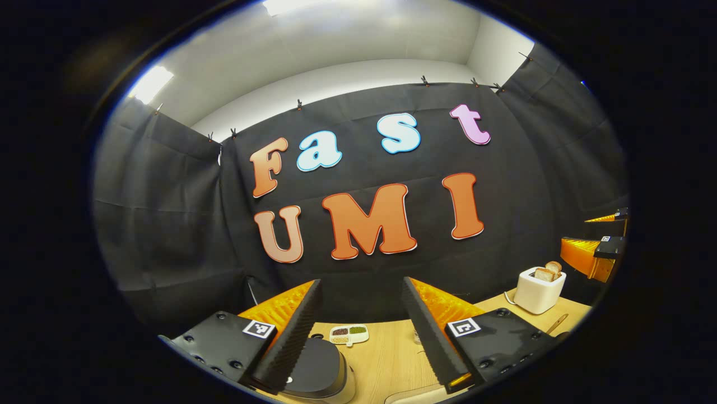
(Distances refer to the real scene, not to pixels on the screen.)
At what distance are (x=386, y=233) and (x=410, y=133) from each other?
0.521 meters

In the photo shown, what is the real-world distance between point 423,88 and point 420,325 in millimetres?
1136

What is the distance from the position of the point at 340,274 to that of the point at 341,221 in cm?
26.7

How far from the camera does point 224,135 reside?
102.8 centimetres

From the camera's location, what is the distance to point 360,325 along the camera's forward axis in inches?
24.74

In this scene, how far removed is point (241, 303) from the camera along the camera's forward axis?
2.449 feet

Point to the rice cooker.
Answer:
(316, 373)

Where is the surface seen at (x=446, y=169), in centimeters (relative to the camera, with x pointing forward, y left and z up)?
(69.2, -38.1, 17.5)

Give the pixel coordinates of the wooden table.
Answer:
(386,359)

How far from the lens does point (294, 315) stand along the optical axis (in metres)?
0.080

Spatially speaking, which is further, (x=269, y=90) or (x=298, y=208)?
(x=269, y=90)

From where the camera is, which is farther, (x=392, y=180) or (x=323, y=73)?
(x=323, y=73)

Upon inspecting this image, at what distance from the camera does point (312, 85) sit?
1.017 meters

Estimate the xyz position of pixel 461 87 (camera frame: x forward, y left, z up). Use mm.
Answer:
(715, -619, 802)

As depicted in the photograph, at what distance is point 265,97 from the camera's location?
1047 mm

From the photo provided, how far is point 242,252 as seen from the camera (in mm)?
896

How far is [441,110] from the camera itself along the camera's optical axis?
73.0cm

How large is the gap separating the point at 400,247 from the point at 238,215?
0.924 m

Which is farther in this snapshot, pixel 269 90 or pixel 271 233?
pixel 269 90
